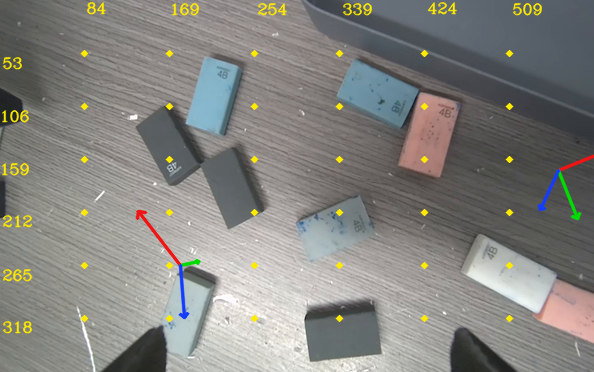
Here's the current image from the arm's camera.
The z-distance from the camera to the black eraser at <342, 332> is 0.181 m.
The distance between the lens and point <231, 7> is 0.202 m.
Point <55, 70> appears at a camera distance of 0.227 m.
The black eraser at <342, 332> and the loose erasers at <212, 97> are 0.161 m apart.
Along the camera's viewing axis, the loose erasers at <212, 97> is 0.193 m out.
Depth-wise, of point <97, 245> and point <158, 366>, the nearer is point <158, 366>.
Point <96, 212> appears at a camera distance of 0.222 m.
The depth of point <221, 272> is 0.205 m.
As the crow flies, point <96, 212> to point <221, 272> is 0.102 m.
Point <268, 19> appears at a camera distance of 0.198 m.
